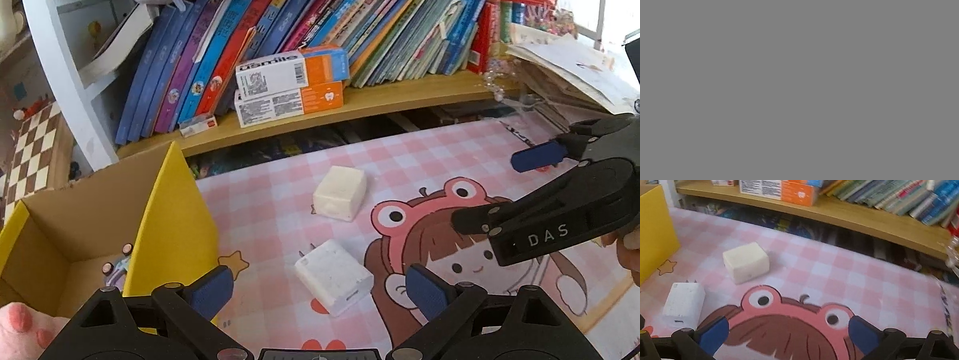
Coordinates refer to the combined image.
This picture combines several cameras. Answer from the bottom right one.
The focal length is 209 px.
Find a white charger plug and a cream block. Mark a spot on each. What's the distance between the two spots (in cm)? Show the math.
White charger plug: pixel (684, 305), depth ≈ 21.4 cm
Cream block: pixel (745, 262), depth ≈ 26.5 cm
Gap across the image ≈ 8.0 cm
Depth gap = 26.5 − 21.4 = 5.1 cm
Distance = √(gap across the image² + depth gap²) = √(8.0² + 5.1²) = 9.5 cm
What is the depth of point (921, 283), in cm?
27.7
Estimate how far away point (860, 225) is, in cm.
31.7
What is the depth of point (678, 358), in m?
0.07
